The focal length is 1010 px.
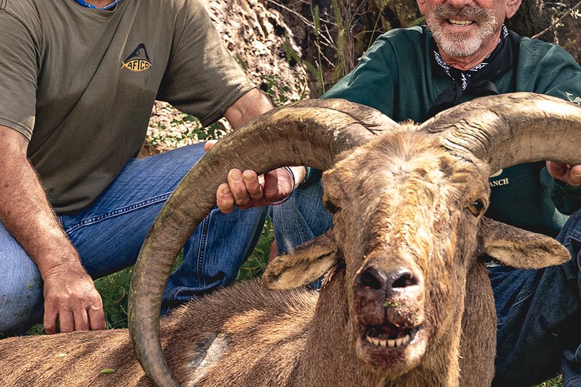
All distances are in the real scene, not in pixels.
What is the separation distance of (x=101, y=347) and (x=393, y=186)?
174 centimetres

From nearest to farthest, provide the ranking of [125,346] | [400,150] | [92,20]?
[400,150]
[125,346]
[92,20]

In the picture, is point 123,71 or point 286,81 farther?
point 286,81

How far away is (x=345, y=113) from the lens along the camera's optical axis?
3536mm

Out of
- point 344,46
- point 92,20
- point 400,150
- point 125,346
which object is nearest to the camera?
point 400,150

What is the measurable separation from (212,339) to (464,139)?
137 cm

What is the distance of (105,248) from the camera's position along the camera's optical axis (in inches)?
206

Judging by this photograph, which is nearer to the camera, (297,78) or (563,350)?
(563,350)

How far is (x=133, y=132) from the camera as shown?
17.8 ft

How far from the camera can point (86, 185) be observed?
5281mm

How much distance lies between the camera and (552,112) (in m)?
3.45

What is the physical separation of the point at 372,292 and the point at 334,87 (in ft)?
6.81

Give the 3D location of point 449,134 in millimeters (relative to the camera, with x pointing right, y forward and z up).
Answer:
(523, 3310, 195)

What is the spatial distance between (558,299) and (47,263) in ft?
7.16

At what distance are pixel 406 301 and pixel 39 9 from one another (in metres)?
3.02

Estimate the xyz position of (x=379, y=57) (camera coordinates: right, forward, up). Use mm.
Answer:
(416, 4682, 635)

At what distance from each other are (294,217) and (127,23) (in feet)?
4.68

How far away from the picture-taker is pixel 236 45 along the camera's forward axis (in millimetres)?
7756

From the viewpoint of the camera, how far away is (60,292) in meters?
4.38

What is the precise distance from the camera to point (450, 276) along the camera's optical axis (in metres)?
3.06

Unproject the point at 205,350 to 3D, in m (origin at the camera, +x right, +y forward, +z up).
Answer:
(-0.33, 3.98, -0.61)

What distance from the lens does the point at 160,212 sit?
394cm

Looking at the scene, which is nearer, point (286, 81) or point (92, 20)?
point (92, 20)
